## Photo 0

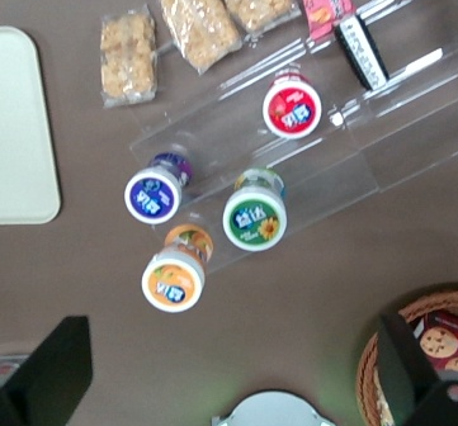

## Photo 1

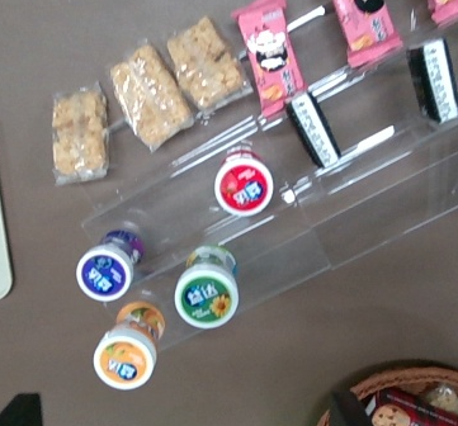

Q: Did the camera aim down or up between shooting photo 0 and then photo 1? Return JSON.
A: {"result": "up"}
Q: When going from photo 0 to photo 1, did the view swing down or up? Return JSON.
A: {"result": "up"}
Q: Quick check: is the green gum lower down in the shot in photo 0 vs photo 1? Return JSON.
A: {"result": "no"}
